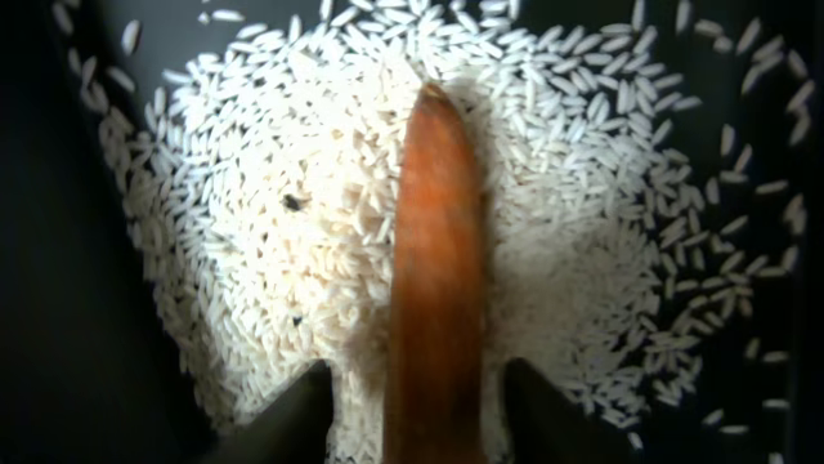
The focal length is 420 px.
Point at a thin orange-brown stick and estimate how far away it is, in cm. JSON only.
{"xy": [439, 284], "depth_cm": 8.7}
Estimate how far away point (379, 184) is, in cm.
10.0
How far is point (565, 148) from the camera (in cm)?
9.8
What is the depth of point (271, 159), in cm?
9.9
